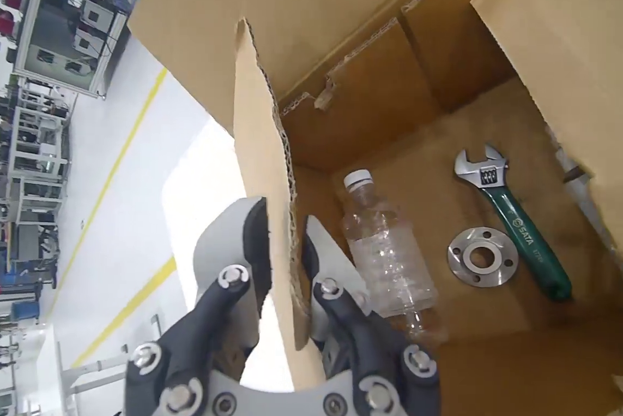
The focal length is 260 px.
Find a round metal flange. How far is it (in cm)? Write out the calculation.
Position in the image: (487, 238)
Edges: (482, 226), (482, 286)
Span in the image = 286 - 226 = 60 px
Actual span ~ 5.6 cm
Depth = focal length * actual span / span in the image = 260 * 5.6 / 60 = 24.3 cm
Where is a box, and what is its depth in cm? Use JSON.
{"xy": [337, 54], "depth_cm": 18.4}
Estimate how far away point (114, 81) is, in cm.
284.4
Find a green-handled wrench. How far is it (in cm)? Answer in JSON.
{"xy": [487, 174], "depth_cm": 23.6}
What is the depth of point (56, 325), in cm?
409.6
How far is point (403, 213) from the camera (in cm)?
28.9
